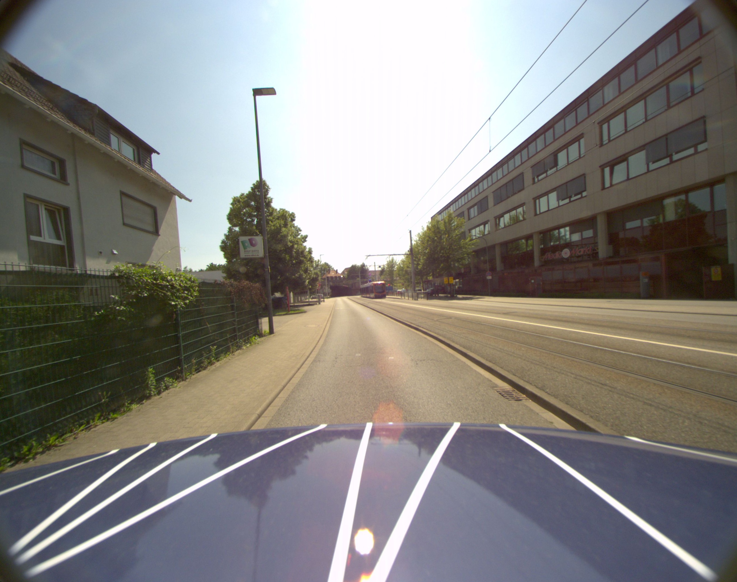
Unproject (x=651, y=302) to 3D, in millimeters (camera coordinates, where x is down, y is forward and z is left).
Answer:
(517, 15563, -16915)

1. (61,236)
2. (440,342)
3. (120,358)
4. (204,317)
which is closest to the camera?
(120,358)

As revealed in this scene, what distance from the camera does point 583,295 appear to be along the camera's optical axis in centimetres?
2213

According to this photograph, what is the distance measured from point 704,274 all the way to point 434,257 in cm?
2640

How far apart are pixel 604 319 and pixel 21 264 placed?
18.5 metres

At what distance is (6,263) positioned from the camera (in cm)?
703

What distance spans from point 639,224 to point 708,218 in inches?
261

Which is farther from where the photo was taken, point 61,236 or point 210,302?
point 61,236

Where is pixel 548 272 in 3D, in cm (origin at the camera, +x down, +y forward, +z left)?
(-217, 2652, -1827)

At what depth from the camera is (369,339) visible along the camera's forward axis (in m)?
8.94

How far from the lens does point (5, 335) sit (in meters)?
2.42

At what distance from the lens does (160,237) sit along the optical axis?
525 inches

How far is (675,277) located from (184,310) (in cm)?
2684

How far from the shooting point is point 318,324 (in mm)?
13800

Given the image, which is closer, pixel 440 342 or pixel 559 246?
pixel 440 342

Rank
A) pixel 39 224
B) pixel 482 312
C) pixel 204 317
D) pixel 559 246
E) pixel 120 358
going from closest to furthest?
pixel 120 358 < pixel 204 317 < pixel 39 224 < pixel 482 312 < pixel 559 246

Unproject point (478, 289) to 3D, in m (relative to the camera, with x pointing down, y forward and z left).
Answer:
(-0.68, 39.56, -16.68)

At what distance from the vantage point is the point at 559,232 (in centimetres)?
2713

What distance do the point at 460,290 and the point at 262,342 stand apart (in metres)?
41.7

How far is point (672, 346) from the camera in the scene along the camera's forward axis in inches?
211

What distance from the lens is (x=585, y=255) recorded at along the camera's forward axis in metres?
24.0

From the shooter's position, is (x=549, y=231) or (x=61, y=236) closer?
(x=61, y=236)

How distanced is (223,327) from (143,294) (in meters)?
2.77
